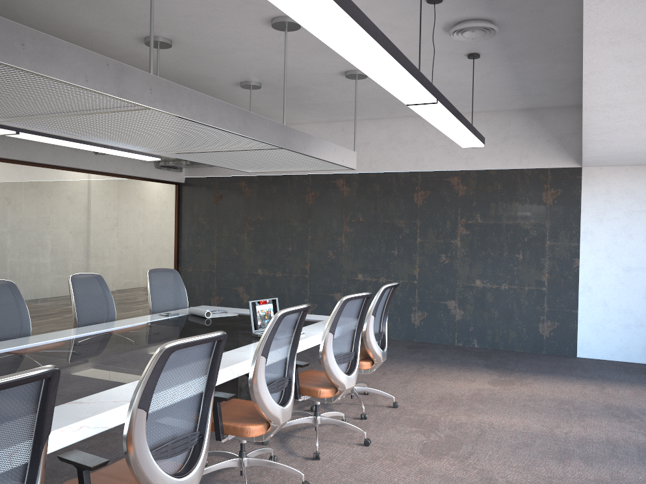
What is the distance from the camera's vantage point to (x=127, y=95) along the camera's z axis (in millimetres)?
3143

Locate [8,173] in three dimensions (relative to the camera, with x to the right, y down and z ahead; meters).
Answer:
(-3.98, -0.87, 7.31)

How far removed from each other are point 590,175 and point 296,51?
4.41m

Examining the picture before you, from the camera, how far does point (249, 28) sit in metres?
4.98

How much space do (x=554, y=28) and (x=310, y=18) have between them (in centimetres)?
335

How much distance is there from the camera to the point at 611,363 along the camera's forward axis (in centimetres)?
735

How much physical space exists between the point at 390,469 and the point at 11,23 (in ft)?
11.1

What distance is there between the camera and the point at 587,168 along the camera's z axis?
7635mm

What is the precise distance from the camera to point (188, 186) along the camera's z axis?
10.3 metres

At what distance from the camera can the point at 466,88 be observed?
6.87m

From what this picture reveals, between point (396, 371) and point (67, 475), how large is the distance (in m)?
3.87

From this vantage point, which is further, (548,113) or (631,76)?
(548,113)

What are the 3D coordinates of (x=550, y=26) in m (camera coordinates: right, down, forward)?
(1.89, -1.79, 4.80)

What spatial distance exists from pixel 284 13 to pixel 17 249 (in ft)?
16.3

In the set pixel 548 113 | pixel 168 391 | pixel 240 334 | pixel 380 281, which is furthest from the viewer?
pixel 380 281

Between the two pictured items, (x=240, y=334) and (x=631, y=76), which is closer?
(x=631, y=76)

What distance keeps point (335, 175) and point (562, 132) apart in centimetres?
336

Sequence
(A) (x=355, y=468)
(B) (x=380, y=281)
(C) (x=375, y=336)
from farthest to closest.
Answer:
1. (B) (x=380, y=281)
2. (C) (x=375, y=336)
3. (A) (x=355, y=468)

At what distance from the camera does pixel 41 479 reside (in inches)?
77.1

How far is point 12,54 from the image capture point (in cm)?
251

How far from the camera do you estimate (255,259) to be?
9.74m

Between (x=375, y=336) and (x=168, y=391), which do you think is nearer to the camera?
(x=168, y=391)

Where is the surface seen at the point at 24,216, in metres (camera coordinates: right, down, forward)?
(-3.89, -0.34, 7.52)
